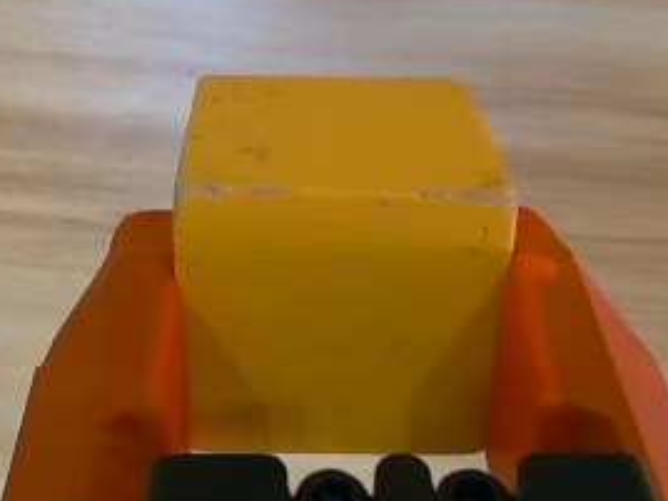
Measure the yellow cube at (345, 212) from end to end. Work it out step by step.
Real size ≈ 5.3 cm
Endpoints: (345, 78), (345, 449)
Apparent size = 449 - 78 = 371 px
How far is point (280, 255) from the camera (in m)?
0.12
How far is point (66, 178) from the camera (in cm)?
25.8
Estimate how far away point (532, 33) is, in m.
0.24
